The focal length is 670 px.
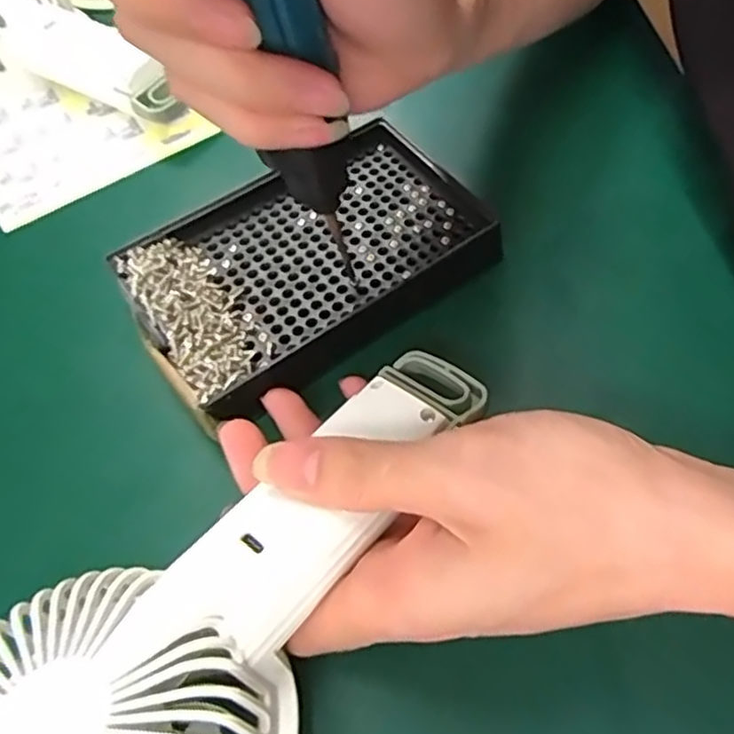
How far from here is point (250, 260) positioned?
11.75 inches

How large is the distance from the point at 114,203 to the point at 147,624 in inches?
9.07

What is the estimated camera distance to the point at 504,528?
16.5 cm

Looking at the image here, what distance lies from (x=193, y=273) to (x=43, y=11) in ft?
0.69

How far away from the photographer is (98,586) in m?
0.20

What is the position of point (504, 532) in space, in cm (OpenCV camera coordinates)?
(3.5, 4.0, 16.5)

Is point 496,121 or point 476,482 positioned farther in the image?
point 496,121

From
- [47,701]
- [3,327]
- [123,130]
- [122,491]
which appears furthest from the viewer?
[123,130]

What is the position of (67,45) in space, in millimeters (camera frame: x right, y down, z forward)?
(-159, -180, 402)

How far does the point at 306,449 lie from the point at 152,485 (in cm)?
9.6

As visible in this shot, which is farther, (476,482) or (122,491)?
(122,491)

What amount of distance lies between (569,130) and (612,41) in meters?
0.07

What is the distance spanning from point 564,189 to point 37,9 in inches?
11.76

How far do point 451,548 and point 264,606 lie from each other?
5.5 centimetres

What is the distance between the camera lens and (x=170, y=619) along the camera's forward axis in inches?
7.51

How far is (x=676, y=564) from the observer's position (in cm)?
15.8

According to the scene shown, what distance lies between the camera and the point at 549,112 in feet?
1.14

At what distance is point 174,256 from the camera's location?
0.30 m

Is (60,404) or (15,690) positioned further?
(60,404)

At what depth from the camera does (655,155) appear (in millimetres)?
314

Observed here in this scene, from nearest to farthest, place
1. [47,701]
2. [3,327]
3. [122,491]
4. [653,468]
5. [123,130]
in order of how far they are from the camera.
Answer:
[653,468] < [47,701] < [122,491] < [3,327] < [123,130]

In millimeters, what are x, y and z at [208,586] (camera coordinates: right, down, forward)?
(-39, 58, 197)

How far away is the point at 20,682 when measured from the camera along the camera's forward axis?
0.19 metres
